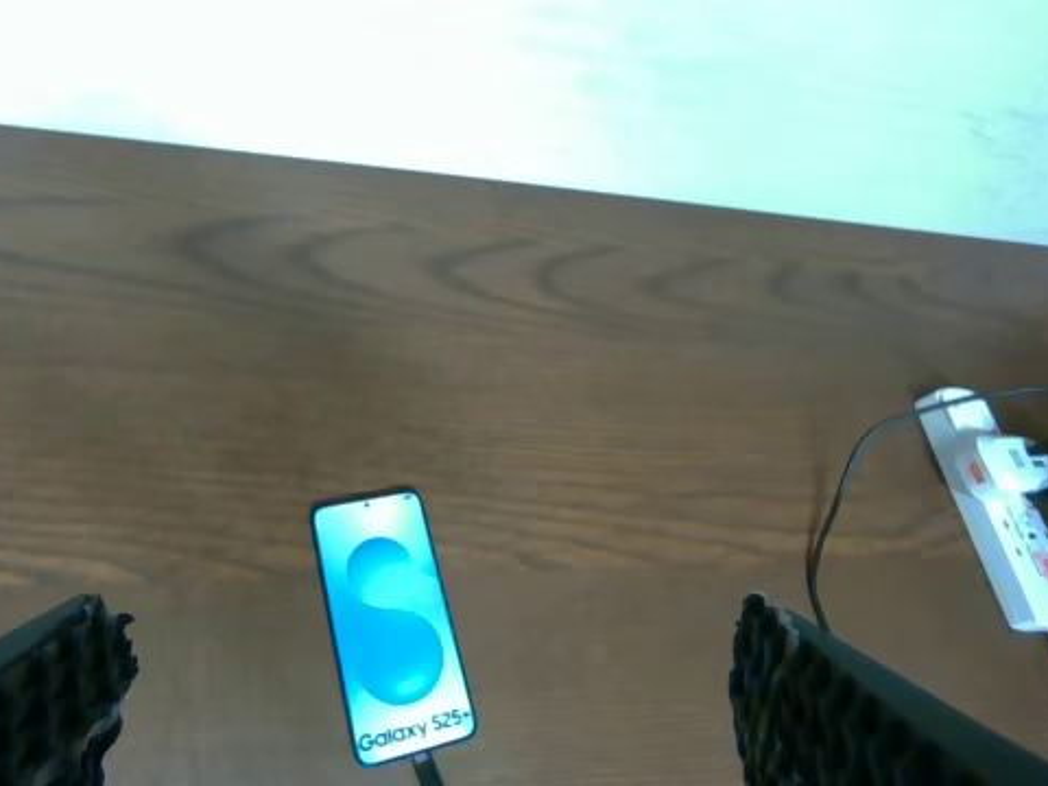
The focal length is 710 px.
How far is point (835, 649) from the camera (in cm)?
7.8
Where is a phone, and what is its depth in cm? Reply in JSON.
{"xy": [400, 669], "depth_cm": 42.9}
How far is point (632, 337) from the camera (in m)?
0.601
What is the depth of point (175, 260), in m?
0.528
